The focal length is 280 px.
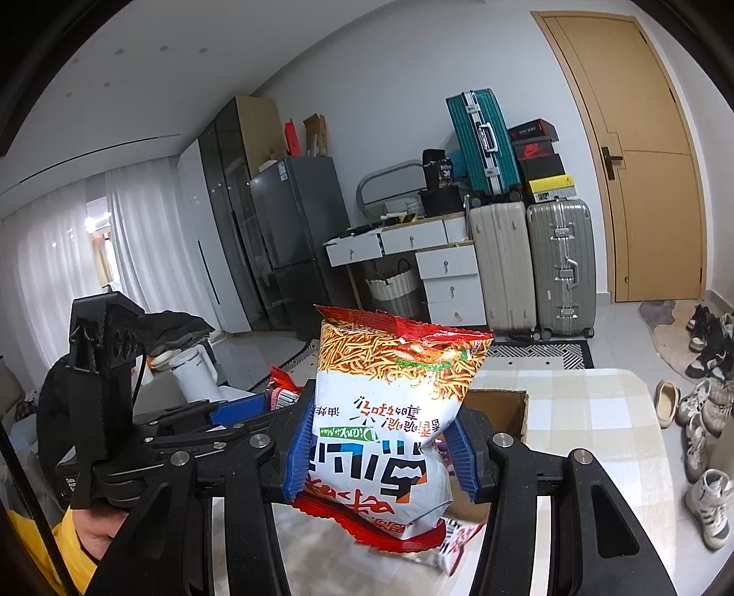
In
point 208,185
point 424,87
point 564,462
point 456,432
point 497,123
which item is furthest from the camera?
point 208,185

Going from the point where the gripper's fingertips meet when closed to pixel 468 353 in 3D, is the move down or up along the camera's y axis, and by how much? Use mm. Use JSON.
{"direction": "up", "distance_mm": 22}

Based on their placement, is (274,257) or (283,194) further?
(274,257)

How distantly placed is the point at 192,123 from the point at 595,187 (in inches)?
155.91

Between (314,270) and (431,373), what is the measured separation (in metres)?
2.117

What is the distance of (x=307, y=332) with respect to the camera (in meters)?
2.491

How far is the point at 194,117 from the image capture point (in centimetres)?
203.0

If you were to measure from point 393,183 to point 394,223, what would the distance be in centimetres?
43.6

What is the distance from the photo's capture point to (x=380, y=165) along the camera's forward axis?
2.053m

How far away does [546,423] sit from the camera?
1.284 feet

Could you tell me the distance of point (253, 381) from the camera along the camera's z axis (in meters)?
2.079

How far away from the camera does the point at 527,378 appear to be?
529 millimetres

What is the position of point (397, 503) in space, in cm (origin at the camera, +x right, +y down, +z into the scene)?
(0.6, 6.8, 8.7)

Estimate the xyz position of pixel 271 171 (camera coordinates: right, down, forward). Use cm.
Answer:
(-88.1, -118.4, 194.2)

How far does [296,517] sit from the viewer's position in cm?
33.7

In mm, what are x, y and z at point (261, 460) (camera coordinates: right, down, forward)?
(-34, 41, 69)

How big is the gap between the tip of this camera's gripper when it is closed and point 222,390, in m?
1.173

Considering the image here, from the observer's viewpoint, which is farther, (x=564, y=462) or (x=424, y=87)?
(x=424, y=87)

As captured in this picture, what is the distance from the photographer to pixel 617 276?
1.484 metres

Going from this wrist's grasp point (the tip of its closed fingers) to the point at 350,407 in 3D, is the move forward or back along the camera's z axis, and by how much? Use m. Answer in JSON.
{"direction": "back", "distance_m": 0.029}

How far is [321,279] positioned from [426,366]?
209.2 centimetres

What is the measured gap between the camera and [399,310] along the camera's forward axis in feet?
6.490

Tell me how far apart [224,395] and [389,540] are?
1.145 metres

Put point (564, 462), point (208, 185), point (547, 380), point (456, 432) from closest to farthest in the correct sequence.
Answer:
point (564, 462) < point (456, 432) < point (547, 380) < point (208, 185)

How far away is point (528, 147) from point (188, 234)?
379.1cm

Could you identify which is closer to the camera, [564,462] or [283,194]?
[564,462]

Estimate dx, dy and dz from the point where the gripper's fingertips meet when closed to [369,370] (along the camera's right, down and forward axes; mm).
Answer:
(-5, -16, -23)
